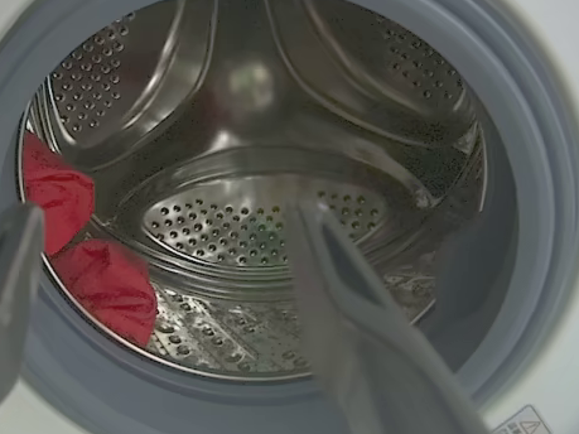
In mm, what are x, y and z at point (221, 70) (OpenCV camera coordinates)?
(-76, -164, 688)

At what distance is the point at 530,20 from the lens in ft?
1.009

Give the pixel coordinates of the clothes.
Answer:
(80, 252)

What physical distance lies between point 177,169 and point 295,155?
142 millimetres

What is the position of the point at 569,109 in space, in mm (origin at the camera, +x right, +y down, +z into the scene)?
(133, -53, 325)

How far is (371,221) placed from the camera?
0.776m

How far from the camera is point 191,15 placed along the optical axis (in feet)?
2.173

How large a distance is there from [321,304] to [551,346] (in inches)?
12.87

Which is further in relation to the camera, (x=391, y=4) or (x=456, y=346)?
(x=456, y=346)

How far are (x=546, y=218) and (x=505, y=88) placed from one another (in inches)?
2.91

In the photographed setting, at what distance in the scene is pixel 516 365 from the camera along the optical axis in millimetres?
385

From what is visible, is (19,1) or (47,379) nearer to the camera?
(19,1)

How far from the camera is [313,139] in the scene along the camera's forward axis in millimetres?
728

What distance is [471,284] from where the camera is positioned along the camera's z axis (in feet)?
1.355

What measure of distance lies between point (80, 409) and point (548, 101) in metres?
0.325

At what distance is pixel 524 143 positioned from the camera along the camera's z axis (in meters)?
0.330

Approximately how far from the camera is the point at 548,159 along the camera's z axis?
33.5cm
